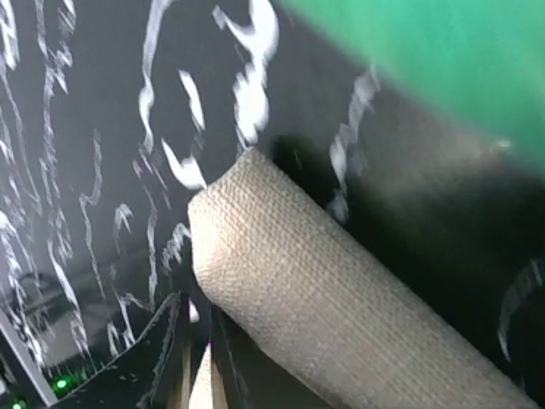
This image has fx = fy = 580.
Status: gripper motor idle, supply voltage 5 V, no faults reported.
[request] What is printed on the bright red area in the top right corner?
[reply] That area is green, with no visible print.
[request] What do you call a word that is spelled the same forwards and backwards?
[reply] A word spelled the same forwards and backwards is called a palindrome.
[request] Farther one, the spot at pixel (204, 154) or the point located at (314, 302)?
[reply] the spot at pixel (204, 154)
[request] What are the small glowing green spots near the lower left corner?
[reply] Small green lights
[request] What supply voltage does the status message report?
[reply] The status message reports a supply voltage of 5 V.
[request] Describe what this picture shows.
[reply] A beige woven-textured object is seen close up against a dark surface with white wavy streaks, with a green area in the upper right and small green lights in the lower left.
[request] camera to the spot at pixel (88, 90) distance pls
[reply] ~167 millimeters
